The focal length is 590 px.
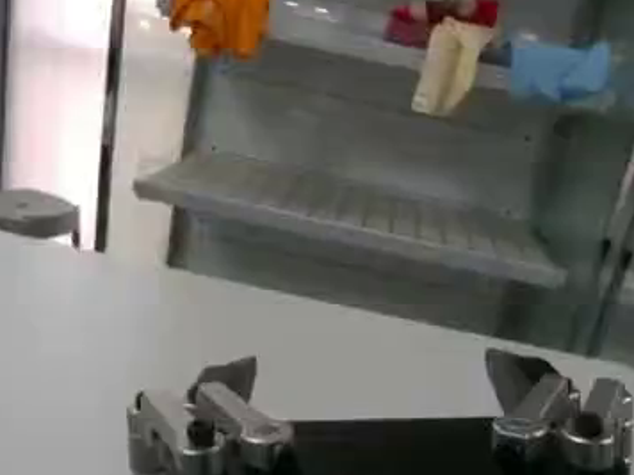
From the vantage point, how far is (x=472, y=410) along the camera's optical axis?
50.7 centimetres

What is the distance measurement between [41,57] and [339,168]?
990mm

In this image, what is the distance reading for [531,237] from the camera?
136.7 centimetres

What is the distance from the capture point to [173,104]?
161.9 cm

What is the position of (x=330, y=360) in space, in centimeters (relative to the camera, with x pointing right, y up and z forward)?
(1.4, -11.4, 54.9)

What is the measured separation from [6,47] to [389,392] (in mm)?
1796

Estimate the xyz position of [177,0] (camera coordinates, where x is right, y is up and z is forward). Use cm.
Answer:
(-25.9, 44.3, 113.1)

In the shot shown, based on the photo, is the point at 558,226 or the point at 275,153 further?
the point at 275,153

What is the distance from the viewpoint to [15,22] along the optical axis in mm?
1809

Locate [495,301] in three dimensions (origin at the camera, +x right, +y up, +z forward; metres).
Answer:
(0.475, -0.169, 1.525)

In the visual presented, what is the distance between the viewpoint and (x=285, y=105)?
59.42 inches

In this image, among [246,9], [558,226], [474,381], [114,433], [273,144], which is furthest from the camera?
[273,144]

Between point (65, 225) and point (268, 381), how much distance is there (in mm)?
1374

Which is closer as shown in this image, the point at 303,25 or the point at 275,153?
the point at 303,25

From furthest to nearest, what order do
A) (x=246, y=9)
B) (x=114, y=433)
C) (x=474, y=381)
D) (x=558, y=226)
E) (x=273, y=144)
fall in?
(x=273, y=144) > (x=558, y=226) > (x=246, y=9) > (x=474, y=381) > (x=114, y=433)

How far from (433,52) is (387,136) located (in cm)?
41.7

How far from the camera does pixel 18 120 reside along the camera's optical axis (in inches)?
74.37

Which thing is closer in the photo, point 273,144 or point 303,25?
point 303,25

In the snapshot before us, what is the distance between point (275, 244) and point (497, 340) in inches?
38.57

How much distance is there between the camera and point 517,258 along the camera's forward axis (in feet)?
3.92

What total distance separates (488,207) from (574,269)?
1.197 ft

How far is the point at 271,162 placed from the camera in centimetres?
155.5

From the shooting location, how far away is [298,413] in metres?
0.46
